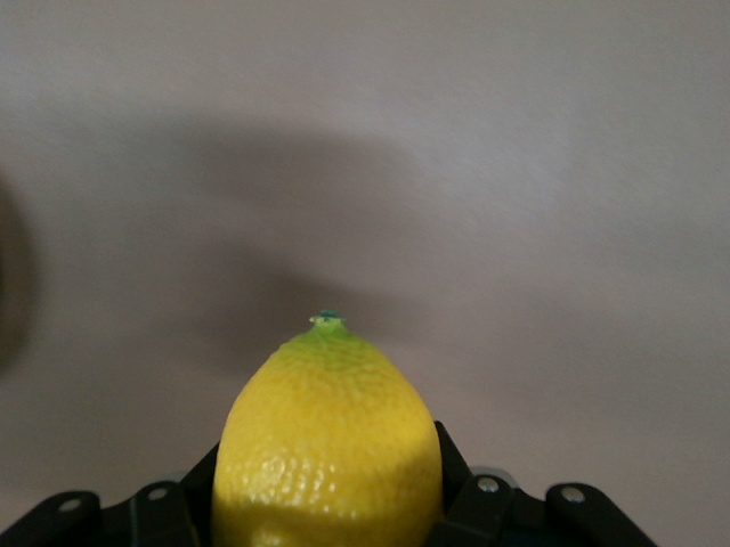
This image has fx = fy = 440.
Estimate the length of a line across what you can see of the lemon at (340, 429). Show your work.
Actual size ≈ 5.7 cm
Endpoints: (224, 429), (435, 429)
Size in the image = 435 − 224 = 211 px
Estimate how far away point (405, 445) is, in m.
0.109
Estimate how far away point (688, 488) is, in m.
0.289
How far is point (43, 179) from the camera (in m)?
0.254
